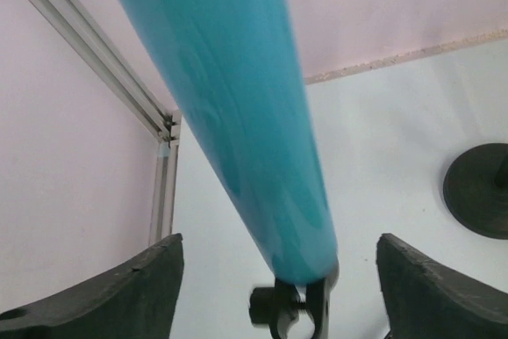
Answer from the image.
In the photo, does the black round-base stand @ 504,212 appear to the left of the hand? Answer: no
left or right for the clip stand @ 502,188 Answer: That's right.
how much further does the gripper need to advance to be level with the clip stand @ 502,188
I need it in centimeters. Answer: It's 17.3cm.
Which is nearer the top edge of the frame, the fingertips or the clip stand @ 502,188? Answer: The clip stand @ 502,188 is closer to the top edge than the fingertips.
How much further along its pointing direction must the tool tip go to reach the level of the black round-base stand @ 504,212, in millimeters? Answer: Close to 148mm.
